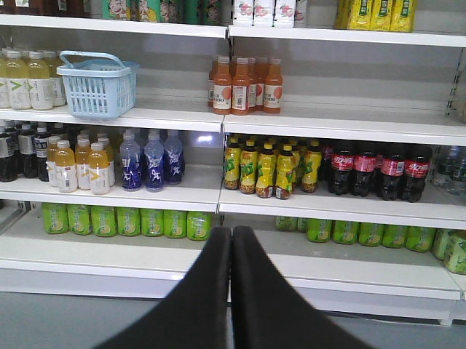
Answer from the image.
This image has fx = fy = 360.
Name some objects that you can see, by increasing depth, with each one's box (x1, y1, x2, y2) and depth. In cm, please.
1. light blue basket: [57, 51, 139, 119], 109.9 cm
2. yellow package: [390, 0, 416, 33], 112.1 cm
3. yellow package: [347, 0, 372, 31], 112.7 cm
4. yellow package: [370, 0, 392, 31], 113.0 cm
5. orange juice bottle: [232, 58, 250, 116], 125.1 cm
6. orange juice bottle: [213, 56, 232, 115], 125.8 cm
7. blue bottle: [120, 131, 142, 191], 130.2 cm
8. blue bottle: [144, 129, 165, 192], 130.4 cm
9. orange juice bottle: [264, 58, 283, 113], 131.9 cm
10. dark cola bottle: [328, 140, 355, 195], 133.6 cm
11. blue bottle: [164, 130, 184, 185], 138.2 cm
12. green can: [406, 226, 436, 253], 145.4 cm
13. green can: [42, 203, 69, 234], 147.6 cm
14. green can: [382, 225, 408, 248], 147.8 cm
15. green can: [67, 204, 92, 236], 148.0 cm
16. green can: [164, 210, 187, 238], 148.6 cm
17. green can: [358, 222, 384, 246], 148.7 cm
18. green can: [140, 209, 164, 237], 149.1 cm
19. green can: [333, 220, 360, 244], 150.1 cm
20. green can: [307, 219, 332, 243], 150.6 cm

